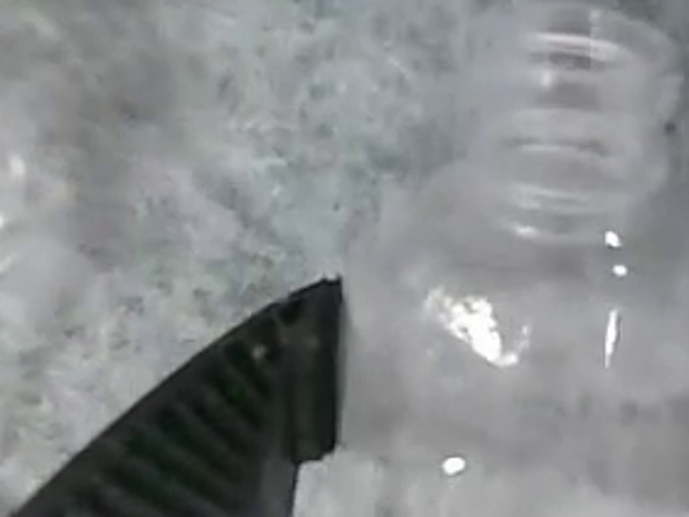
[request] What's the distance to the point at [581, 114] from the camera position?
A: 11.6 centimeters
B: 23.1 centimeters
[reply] A
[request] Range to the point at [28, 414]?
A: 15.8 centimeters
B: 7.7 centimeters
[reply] A
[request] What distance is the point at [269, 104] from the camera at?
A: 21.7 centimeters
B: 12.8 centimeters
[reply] B
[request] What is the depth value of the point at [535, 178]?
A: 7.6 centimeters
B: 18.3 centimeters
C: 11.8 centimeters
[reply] C
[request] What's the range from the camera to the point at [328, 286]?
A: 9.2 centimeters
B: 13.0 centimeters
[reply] B
